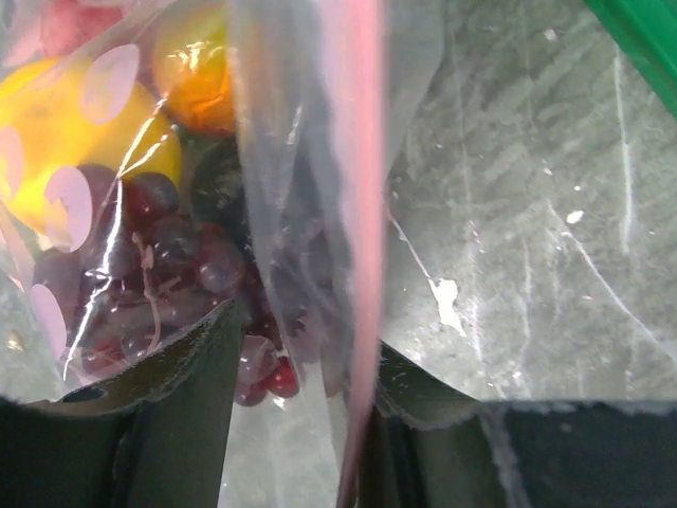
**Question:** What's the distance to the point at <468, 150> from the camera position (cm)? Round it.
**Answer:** 26 cm

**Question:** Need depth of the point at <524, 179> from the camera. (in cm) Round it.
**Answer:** 26 cm

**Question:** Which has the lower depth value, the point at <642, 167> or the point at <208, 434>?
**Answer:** the point at <208, 434>

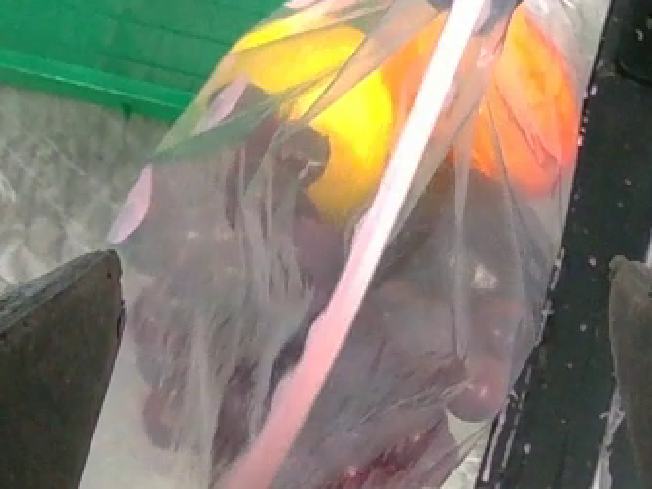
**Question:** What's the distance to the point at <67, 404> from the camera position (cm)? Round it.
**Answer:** 13 cm

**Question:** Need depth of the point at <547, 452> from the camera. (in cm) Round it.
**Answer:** 48 cm

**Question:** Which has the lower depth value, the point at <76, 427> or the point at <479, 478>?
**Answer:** the point at <76, 427>

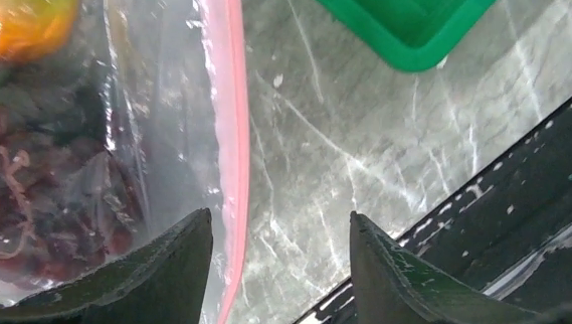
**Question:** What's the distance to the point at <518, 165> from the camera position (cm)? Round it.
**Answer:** 28 cm

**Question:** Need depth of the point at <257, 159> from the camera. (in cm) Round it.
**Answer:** 30 cm

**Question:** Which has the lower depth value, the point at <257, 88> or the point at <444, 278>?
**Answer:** the point at <444, 278>

